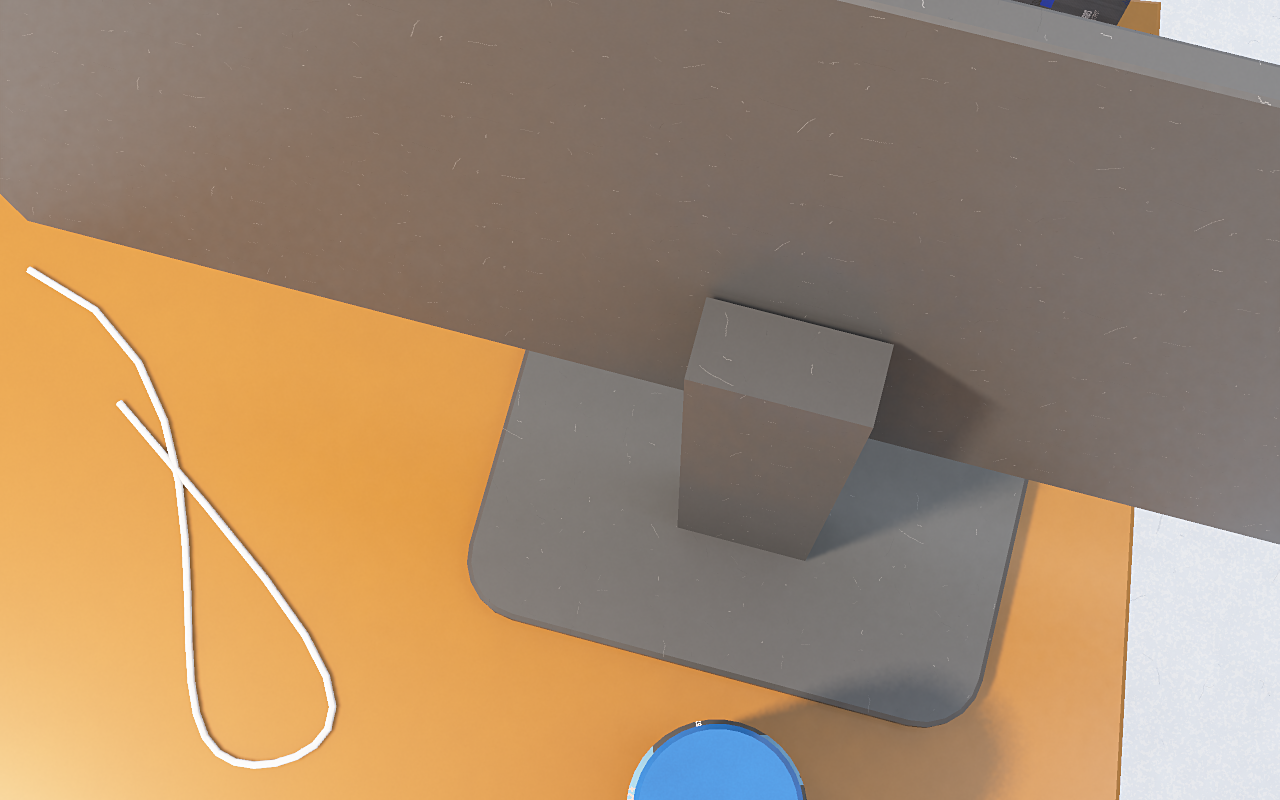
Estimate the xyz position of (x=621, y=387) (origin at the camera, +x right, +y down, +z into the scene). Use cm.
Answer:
(-0.8, -0.5, 83.1)

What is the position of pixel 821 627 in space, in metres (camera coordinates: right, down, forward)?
(0.075, 0.094, 0.808)

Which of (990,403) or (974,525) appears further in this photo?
(974,525)

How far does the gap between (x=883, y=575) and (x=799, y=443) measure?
0.230m

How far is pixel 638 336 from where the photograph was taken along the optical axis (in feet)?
2.071

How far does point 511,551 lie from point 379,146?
0.333 meters

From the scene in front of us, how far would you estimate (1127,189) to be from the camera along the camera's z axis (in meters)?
0.403

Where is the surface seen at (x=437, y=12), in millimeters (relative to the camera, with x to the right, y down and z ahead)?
(-42, -81, 409)

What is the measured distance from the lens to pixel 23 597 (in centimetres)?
82.4

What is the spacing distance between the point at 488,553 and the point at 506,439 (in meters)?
0.049

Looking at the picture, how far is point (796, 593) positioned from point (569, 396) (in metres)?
0.127

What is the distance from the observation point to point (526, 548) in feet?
2.678

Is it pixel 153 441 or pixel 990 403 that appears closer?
pixel 990 403

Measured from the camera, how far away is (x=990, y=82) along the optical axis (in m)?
0.370

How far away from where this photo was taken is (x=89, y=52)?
0.498 m

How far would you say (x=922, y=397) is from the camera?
0.610 m

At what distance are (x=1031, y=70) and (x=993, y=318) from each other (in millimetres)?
158

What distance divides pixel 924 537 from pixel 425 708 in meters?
0.219

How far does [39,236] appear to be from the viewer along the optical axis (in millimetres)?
859

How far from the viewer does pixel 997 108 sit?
14.98 inches

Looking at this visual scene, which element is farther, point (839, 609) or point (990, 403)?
point (839, 609)
